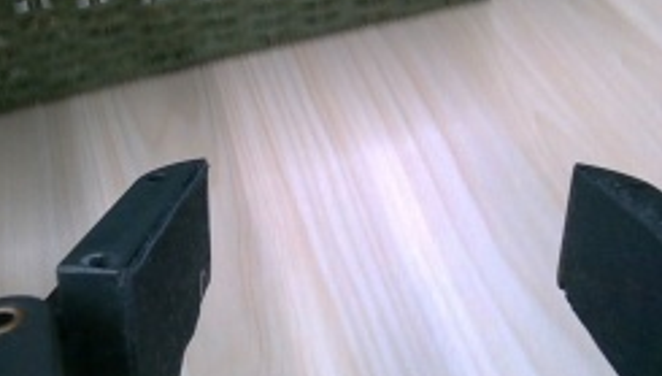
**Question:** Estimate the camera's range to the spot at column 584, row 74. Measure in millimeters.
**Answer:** around 310 mm

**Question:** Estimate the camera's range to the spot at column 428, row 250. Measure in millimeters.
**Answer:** around 254 mm

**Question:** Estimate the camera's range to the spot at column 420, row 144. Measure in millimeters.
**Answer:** around 283 mm

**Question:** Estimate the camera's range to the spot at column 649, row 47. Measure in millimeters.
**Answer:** around 321 mm

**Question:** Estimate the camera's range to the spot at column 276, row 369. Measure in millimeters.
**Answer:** around 227 mm

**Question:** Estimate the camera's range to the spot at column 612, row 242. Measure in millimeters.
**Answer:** around 85 mm

